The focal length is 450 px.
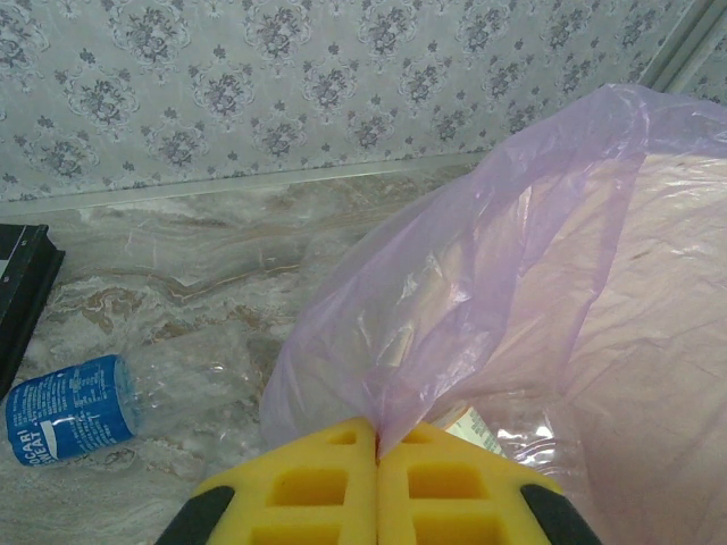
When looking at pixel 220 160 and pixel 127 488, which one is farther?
pixel 220 160

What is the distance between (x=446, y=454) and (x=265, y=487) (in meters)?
0.029

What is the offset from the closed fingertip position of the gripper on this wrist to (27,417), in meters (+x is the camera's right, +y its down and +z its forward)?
(-0.233, 0.063, 0.206)

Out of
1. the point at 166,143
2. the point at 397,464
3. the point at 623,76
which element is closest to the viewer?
the point at 397,464

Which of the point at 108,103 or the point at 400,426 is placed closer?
the point at 400,426

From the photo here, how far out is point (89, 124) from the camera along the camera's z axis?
44.9 centimetres

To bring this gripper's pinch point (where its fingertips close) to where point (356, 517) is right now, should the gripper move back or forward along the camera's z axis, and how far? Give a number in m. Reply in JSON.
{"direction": "back", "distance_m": 0.037}

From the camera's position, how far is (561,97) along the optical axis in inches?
24.70

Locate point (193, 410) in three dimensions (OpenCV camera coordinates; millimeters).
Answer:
(-149, 116, 376)

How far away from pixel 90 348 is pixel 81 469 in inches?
4.10

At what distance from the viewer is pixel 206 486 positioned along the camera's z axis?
0.210 ft

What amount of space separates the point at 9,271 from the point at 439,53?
48.2 cm

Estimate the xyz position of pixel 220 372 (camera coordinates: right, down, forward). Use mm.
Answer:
(-132, 89, 398)

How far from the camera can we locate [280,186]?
54.0cm

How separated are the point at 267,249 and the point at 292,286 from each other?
5.5 centimetres

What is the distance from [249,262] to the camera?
0.470 metres

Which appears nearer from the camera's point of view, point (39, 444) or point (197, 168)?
point (39, 444)

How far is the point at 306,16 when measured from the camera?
0.431 meters

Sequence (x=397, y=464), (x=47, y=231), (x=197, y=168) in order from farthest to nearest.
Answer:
(x=197, y=168) → (x=47, y=231) → (x=397, y=464)

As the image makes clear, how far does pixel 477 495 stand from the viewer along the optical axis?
65mm

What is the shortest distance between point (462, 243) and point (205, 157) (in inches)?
19.92

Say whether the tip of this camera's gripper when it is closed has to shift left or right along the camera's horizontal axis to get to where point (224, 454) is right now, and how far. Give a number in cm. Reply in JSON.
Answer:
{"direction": "left", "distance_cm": 11.9}

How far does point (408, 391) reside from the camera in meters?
0.075

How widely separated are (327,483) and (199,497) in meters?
0.020

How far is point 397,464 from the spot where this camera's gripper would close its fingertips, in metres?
0.025

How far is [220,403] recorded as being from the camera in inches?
15.06

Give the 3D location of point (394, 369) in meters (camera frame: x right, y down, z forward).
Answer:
(0.004, 0.017, 0.076)
